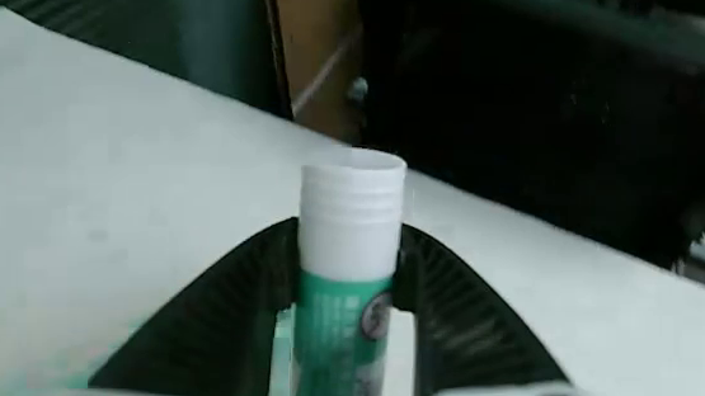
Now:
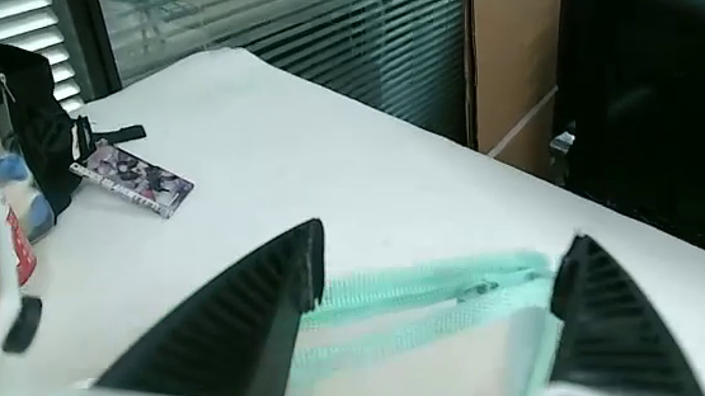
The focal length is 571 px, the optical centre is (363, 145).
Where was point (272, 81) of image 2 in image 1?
[43, 47]
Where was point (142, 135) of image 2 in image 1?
out of view
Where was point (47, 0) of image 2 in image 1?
out of view
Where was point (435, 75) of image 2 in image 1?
[237, 18]
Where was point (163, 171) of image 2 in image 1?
out of view
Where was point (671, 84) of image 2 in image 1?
[435, 37]
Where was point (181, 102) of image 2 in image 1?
out of view
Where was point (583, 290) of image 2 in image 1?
on the gripper
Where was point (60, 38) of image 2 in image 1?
out of view
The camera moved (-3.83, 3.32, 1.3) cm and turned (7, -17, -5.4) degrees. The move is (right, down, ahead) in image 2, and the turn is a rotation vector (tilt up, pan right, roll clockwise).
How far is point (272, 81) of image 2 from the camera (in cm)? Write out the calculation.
In image 1: (43, 47)
Lens distortion: small
Without the rotation = (43, 47) rotated by (-7, 17, 5.4) degrees = (248, 106)
Disparity in y = 106 - 81 = 25 px
Pixels from centre = 106 - 145 = -39 px
Depth = (focal length * move down - pixels from centre * move ahead) / disparity = (571 * 3.32 - (-39) * 1.3) / 25 = (1895.72 - (-50.7)) / 25 = 1946.42 / 25 = 77.9 cm
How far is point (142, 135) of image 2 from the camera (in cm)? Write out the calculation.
In image 1: out of view, so can't triangulate
Depth ~ 65.8 cm
